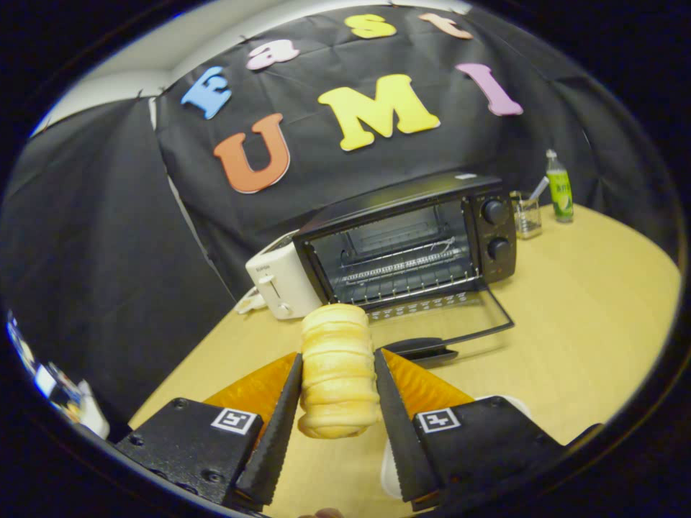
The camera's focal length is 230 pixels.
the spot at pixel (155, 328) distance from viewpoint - 0.531 meters.
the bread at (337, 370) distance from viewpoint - 0.113 meters.
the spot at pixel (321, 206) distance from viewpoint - 0.691 meters.
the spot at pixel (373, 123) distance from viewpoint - 0.611 meters.
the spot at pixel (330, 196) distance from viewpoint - 0.683 meters.
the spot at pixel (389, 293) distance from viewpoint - 0.365 meters.
